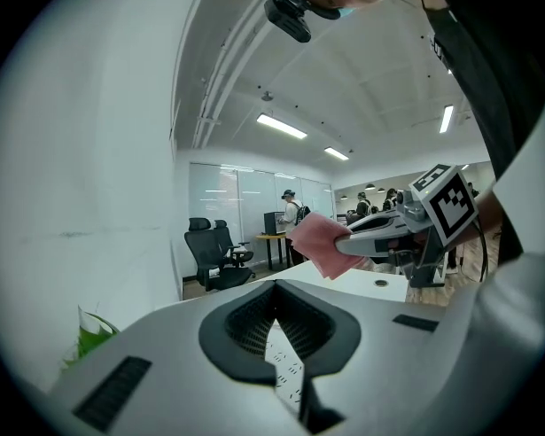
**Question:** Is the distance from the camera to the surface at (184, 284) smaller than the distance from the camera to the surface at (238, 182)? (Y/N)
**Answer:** Y

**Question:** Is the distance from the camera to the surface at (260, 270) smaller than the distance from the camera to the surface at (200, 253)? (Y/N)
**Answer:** N

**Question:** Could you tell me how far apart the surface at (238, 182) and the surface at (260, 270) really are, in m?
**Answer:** Roughly 2.09 meters in a straight line.

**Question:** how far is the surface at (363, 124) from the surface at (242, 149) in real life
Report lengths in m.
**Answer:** 3.82 meters

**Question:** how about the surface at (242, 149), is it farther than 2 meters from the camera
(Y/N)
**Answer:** Y

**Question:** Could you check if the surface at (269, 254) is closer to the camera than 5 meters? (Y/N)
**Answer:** Y

